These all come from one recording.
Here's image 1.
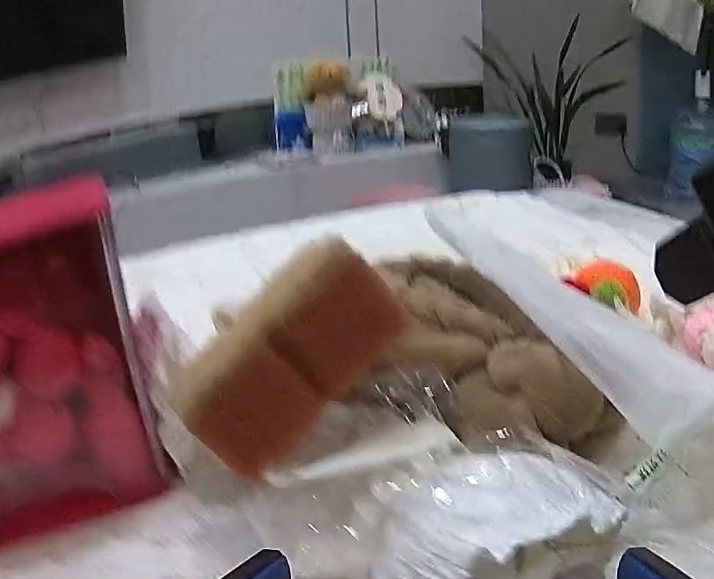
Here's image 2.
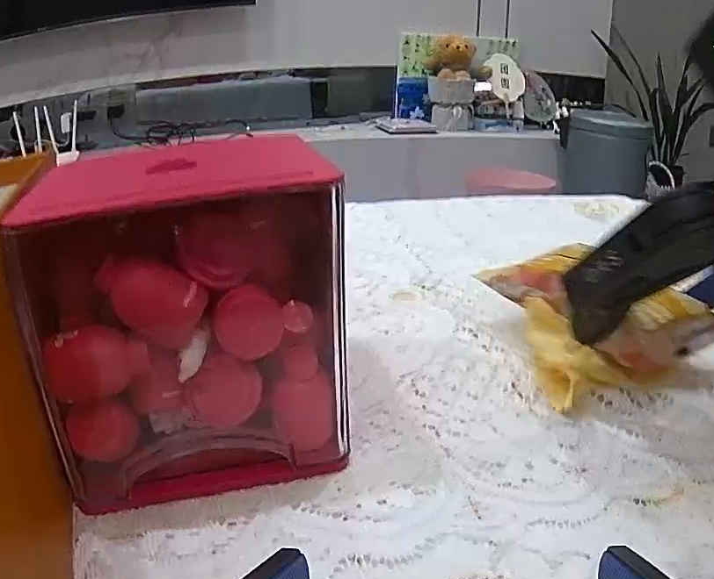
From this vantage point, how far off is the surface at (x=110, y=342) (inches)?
Approximately 8.9 inches.

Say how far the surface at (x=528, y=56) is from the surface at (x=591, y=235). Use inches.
Approximately 64.4 inches.

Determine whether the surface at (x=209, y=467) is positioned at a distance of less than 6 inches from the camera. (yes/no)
No.

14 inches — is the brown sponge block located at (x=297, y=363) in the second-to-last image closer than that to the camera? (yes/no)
Yes.

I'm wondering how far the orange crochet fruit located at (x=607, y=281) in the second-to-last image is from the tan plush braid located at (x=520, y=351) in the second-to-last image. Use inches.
Approximately 5.2 inches.

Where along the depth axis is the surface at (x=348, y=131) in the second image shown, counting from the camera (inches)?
Approximately 71.7 inches.

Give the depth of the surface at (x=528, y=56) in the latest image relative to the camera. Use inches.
Approximately 78.5 inches.

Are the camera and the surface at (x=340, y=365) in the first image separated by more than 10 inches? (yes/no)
No.

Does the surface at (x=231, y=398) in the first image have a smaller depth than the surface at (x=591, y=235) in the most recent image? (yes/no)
Yes.

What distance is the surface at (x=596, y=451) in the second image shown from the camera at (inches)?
Approximately 10.3 inches.

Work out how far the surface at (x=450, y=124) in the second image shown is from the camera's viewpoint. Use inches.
Approximately 73.8 inches.

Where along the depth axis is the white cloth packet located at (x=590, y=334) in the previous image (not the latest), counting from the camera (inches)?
Approximately 9.1 inches.

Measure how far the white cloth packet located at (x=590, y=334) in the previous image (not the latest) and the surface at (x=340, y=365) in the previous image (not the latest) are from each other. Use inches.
Approximately 4.0 inches.

